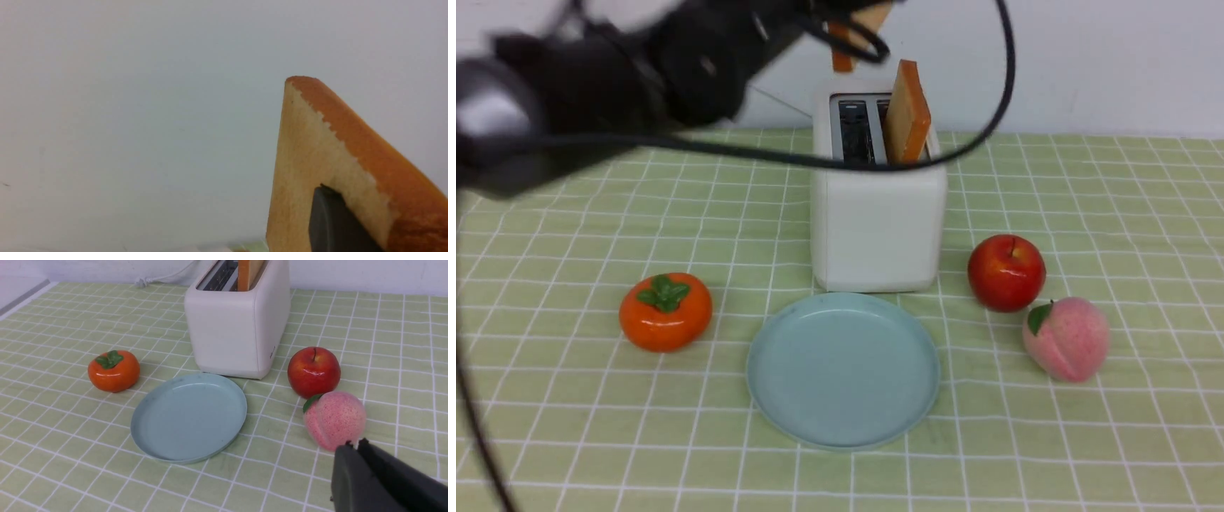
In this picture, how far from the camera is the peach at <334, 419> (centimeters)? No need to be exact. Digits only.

41

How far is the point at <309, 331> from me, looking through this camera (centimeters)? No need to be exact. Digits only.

66

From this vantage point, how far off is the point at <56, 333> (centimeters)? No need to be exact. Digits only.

81

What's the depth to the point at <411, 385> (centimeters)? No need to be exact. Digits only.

51

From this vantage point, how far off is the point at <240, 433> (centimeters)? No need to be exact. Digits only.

49

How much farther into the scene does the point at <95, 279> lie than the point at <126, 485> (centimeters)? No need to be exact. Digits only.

60

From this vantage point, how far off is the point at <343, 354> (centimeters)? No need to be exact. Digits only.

59

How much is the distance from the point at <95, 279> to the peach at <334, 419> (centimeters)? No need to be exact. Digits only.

96

